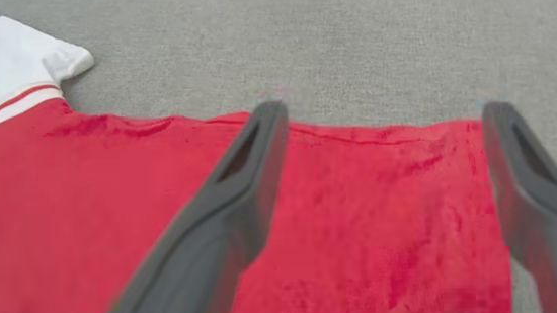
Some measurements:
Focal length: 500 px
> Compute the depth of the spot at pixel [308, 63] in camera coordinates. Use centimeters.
34.4 cm
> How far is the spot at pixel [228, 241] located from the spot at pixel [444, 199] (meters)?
0.199 m
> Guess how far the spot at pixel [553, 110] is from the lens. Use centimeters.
27.8 cm
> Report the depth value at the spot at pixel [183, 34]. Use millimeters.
392 mm
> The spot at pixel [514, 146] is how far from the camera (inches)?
3.4 in
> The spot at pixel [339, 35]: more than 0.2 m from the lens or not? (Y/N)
Y
